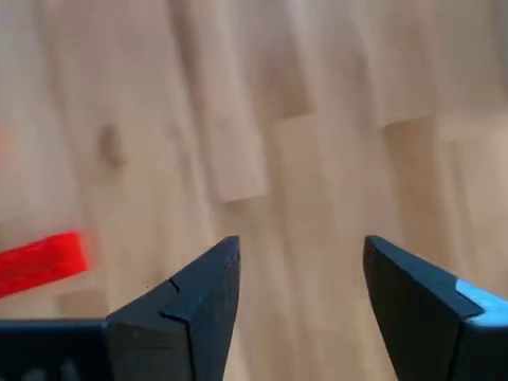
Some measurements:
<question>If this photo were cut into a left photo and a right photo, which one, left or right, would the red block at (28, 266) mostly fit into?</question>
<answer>left</answer>
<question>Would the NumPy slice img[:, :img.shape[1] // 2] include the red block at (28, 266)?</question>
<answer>yes</answer>
